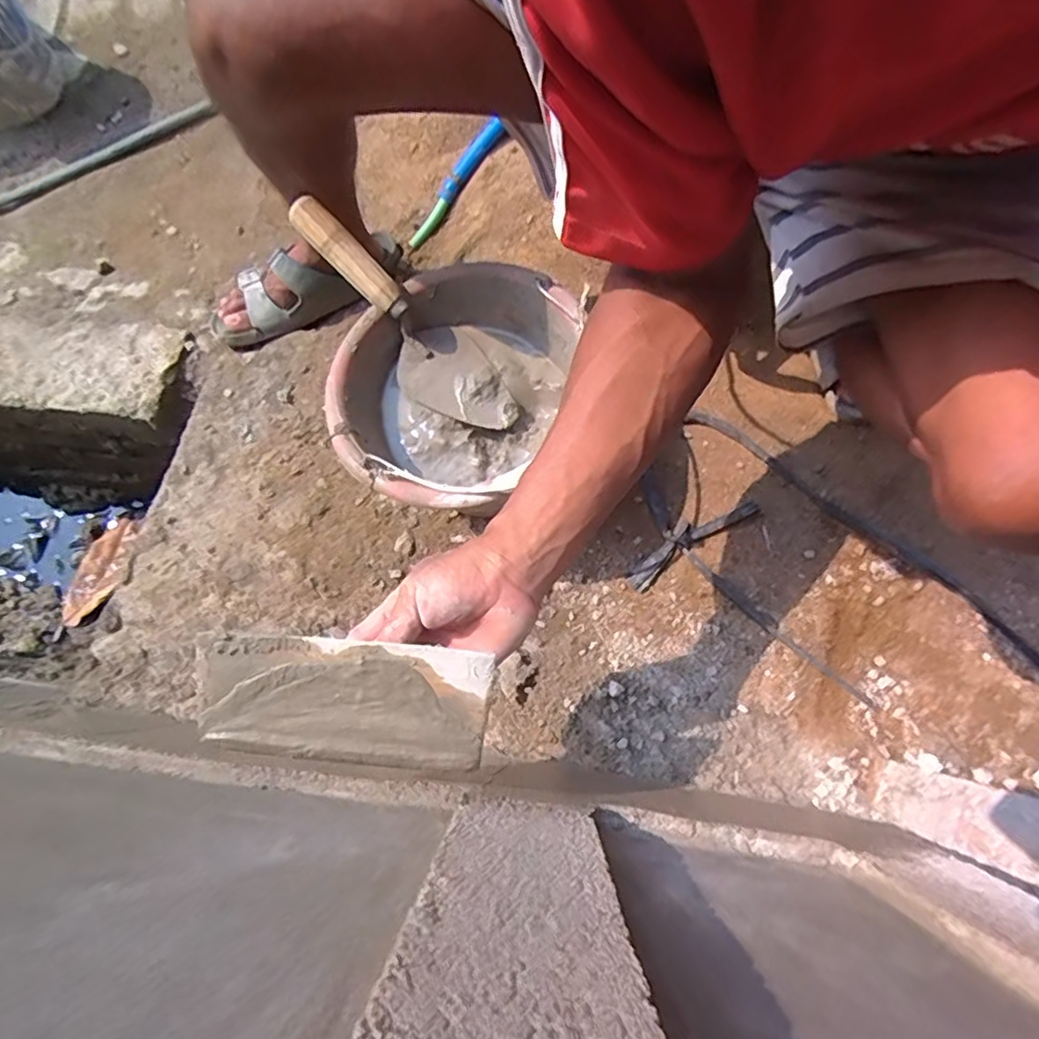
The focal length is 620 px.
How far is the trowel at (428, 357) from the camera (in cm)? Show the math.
Edges: (288, 217), (528, 401)
Real size ~ 29.0 cm
Apparent size = sqrt((528 - 288)**2 + (401 - 217)**2) = 302 px
Distance from the camera = focal length * real size / apparent size = 620 * 29.0 / 302 = 59.5 cm
